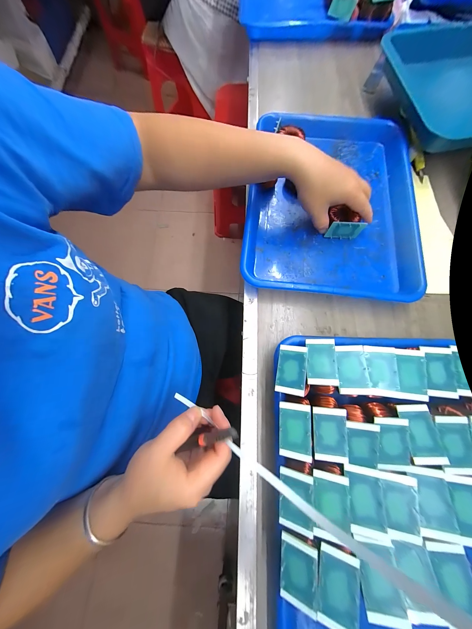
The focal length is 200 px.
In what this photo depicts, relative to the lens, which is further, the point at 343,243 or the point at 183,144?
the point at 343,243

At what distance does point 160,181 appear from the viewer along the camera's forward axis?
0.908 feet

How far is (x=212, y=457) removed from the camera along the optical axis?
17.2 centimetres

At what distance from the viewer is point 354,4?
40.8 cm

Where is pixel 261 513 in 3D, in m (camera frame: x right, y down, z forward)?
(0.029, 0.224, 0.224)

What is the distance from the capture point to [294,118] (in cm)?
34.5

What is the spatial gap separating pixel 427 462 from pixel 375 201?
36.4 cm

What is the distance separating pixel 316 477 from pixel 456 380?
0.17 meters

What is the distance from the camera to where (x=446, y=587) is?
0.520 feet

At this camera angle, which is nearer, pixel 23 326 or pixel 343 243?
pixel 23 326

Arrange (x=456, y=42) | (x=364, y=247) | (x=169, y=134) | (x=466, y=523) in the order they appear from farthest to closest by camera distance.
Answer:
(x=456, y=42) > (x=364, y=247) > (x=169, y=134) > (x=466, y=523)

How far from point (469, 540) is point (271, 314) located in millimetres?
269

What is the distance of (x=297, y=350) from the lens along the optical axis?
217 mm

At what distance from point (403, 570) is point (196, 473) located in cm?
19.0

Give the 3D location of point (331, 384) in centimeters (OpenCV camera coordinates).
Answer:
(9.6, 7.1, 20.1)

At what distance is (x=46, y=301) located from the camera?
0.15m

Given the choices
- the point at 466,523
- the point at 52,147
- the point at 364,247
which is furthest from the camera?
the point at 364,247

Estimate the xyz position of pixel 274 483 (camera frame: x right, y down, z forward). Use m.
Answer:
(0.028, 0.121, 0.143)

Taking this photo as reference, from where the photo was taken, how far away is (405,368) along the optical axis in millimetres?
210

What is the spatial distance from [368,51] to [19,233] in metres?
0.71

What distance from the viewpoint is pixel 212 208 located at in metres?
1.22

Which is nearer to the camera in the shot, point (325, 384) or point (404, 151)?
point (325, 384)
